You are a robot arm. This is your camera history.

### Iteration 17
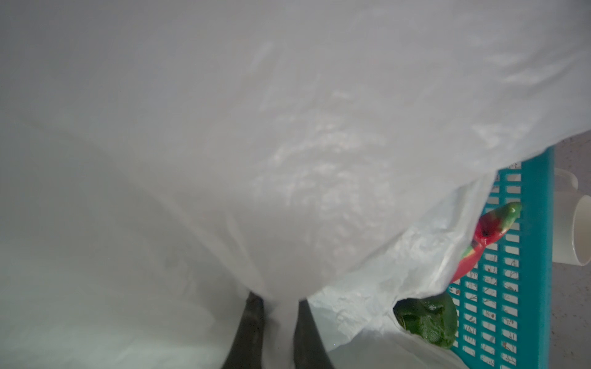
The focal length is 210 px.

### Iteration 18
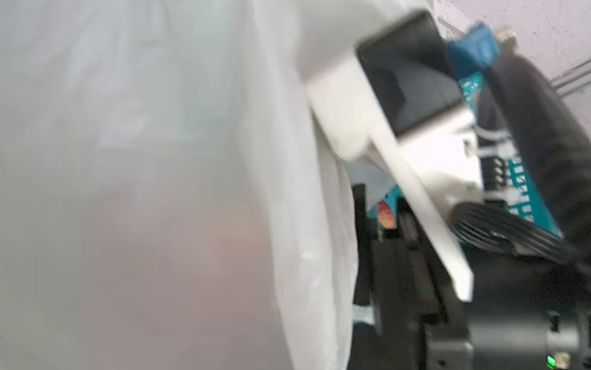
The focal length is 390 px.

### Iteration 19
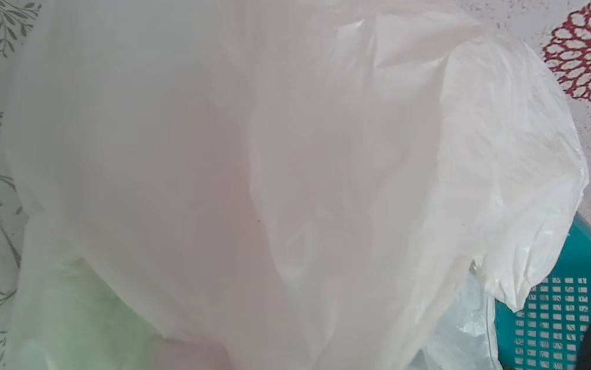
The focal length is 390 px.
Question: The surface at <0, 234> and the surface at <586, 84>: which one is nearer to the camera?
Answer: the surface at <0, 234>

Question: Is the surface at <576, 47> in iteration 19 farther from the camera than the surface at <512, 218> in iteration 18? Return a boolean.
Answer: true

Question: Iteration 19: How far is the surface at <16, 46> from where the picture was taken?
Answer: 0.262 m

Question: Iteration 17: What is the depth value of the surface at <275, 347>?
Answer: 0.078 m

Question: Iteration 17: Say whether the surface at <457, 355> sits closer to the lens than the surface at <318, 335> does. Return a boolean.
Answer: false

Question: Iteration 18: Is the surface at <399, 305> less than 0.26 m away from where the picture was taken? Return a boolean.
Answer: true

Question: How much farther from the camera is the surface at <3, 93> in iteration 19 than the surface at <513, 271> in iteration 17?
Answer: 0.071 m

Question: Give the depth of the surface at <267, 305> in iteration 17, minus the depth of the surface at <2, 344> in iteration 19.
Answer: -0.144 m

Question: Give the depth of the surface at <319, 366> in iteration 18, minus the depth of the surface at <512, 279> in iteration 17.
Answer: -0.099 m

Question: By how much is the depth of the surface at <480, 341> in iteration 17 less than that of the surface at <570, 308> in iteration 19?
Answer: 0.240 m

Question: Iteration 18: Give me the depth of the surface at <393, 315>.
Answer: 0.126 m

